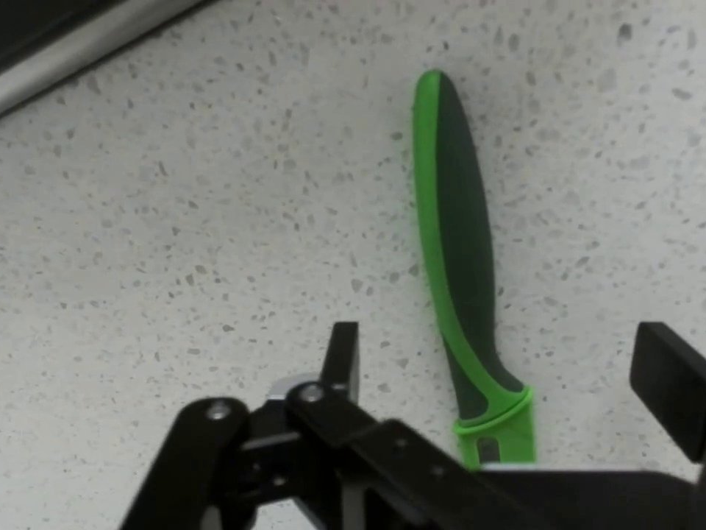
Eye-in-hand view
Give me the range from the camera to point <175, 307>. It's 206 millimeters away.
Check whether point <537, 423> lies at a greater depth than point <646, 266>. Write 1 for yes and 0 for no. 1
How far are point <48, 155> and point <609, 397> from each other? About 208 millimeters, straight-line.
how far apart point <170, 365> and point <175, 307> About 29 millimeters apart.
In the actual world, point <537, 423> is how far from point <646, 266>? That's roughly 71 millimeters.
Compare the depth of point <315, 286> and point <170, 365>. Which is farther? Farther: point <170, 365>
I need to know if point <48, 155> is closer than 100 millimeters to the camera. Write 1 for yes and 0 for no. 0
